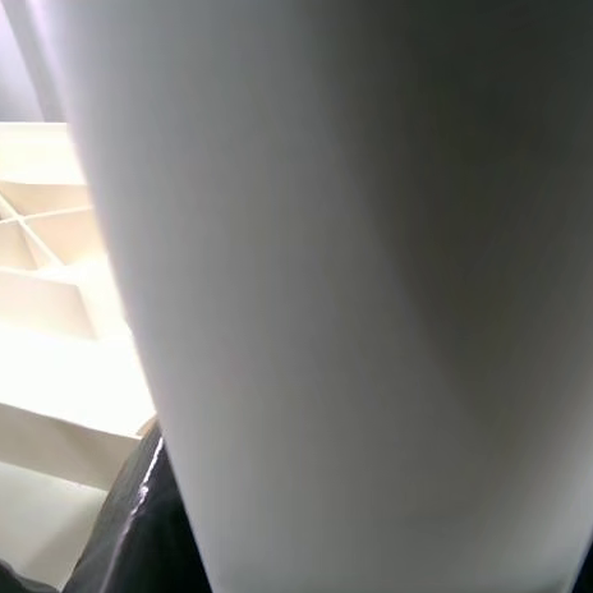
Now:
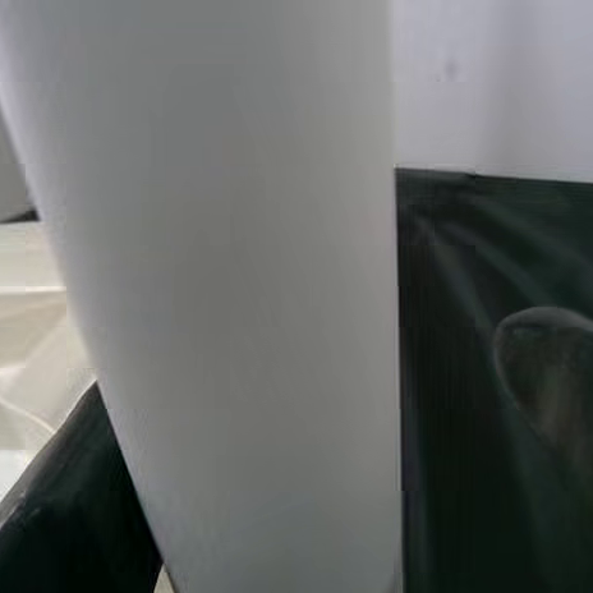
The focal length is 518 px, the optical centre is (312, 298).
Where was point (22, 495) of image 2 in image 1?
on the gripper
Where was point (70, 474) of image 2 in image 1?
on the gripper
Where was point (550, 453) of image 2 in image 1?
on the gripper
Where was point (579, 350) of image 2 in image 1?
on the gripper
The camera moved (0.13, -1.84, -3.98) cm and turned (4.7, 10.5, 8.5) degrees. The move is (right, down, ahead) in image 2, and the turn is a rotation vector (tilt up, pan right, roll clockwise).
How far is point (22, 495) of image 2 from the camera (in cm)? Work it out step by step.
In image 1: it moves with the camera, so can't triangulate
Estimated depth ≈ 5.8 cm
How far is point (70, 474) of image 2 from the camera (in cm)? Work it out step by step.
In image 1: it moves with the camera, so can't triangulate
Estimated depth ≈ 6.1 cm
